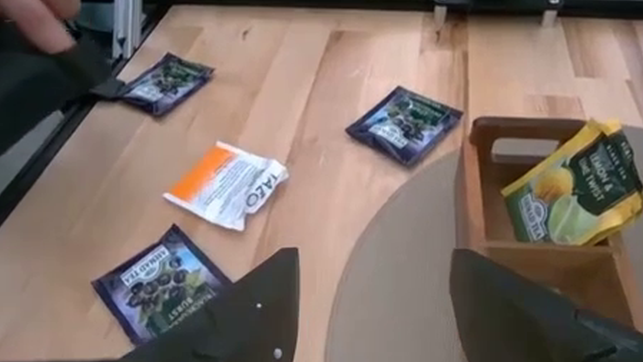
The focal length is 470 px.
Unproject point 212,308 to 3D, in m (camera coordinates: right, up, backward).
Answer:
(-0.017, -0.020, -0.073)

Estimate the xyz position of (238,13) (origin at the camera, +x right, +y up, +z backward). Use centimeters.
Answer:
(-9.3, 18.8, -52.7)

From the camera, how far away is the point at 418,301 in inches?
10.85

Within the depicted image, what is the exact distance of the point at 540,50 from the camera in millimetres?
432

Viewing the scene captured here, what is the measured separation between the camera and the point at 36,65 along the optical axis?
0.799ft

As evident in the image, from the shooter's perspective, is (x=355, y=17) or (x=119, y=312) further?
(x=355, y=17)

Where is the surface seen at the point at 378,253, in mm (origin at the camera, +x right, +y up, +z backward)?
(37, -48, -301)

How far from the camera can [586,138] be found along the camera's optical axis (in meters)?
0.260

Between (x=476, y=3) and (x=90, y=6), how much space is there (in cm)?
44.9

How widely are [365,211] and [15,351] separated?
0.234 m

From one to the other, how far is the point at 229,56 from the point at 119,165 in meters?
0.160

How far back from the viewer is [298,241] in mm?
314

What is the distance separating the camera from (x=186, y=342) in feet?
0.203

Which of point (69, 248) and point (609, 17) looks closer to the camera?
point (69, 248)

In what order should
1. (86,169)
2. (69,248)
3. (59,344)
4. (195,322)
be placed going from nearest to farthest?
(195,322) → (59,344) → (69,248) → (86,169)

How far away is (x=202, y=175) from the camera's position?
0.358 meters

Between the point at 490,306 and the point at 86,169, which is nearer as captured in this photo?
the point at 490,306

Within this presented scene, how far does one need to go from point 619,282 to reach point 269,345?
0.707ft

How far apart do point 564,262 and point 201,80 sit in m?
0.342

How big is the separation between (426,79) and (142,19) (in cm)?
31.4

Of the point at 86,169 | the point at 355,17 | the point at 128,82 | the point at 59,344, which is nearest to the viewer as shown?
the point at 59,344

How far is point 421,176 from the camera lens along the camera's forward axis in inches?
13.42

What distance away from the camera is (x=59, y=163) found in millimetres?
385
